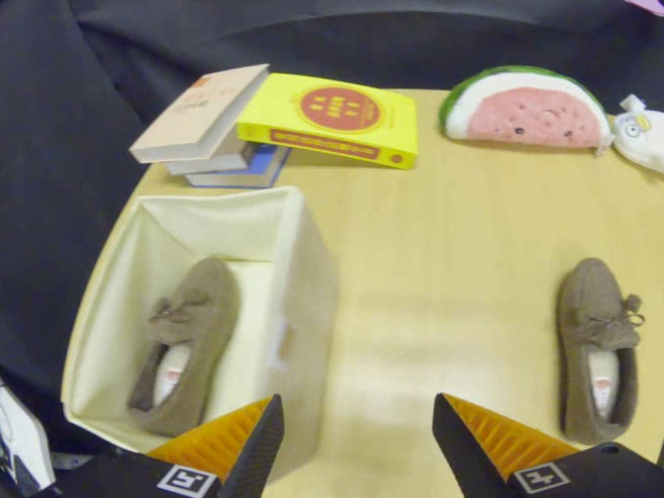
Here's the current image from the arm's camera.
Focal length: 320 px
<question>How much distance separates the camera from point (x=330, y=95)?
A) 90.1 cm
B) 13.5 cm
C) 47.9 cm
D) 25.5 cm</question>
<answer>C)</answer>
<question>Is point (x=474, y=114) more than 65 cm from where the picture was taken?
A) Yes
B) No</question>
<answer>B)</answer>
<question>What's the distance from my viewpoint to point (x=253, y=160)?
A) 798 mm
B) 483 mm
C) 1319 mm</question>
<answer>B)</answer>
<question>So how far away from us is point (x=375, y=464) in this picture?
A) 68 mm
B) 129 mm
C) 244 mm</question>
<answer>C)</answer>
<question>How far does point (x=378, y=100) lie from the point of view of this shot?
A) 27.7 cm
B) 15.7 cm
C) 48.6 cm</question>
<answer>C)</answer>
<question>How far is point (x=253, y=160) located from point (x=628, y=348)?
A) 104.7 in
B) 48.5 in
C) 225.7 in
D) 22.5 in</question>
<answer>D)</answer>
